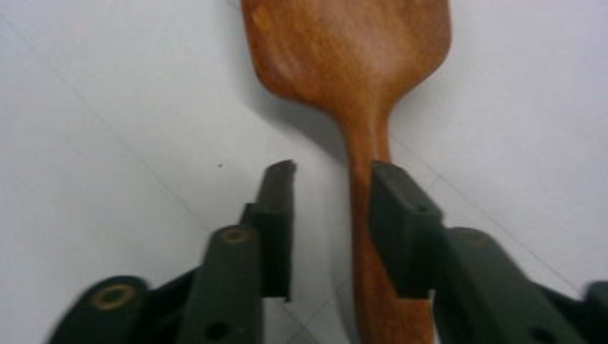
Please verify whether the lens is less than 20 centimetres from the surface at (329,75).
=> Yes.
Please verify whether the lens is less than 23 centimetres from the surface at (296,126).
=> Yes.
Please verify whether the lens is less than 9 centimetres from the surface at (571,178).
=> No.
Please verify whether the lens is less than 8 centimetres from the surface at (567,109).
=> No.
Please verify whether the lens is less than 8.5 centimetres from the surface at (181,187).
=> No.
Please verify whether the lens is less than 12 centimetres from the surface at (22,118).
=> No.
